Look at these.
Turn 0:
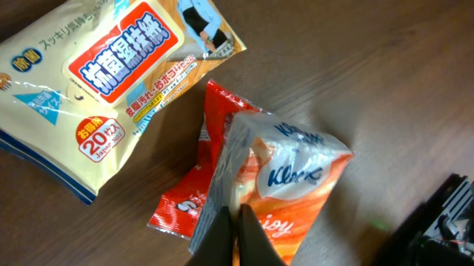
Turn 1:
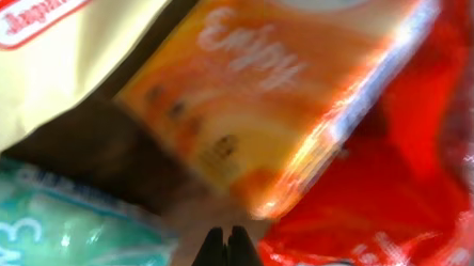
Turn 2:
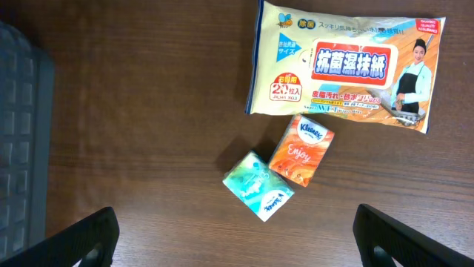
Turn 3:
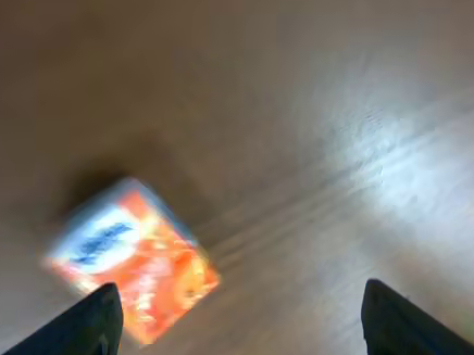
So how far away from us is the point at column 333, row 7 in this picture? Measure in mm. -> 201
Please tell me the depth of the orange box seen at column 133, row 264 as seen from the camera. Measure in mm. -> 179
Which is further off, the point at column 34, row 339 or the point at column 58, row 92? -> point at column 58, row 92
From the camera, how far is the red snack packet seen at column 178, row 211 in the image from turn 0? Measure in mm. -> 217
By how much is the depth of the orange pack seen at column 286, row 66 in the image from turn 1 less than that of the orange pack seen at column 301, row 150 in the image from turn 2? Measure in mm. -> 203
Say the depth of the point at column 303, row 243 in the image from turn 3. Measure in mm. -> 242
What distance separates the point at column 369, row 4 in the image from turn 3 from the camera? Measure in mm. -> 207
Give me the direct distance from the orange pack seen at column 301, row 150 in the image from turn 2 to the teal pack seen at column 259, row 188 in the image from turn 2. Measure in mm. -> 68
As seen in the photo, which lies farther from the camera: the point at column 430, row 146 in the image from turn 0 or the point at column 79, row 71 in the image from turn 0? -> point at column 430, row 146 in the image from turn 0
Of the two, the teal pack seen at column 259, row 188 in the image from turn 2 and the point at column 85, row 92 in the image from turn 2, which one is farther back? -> point at column 85, row 92 in the image from turn 2
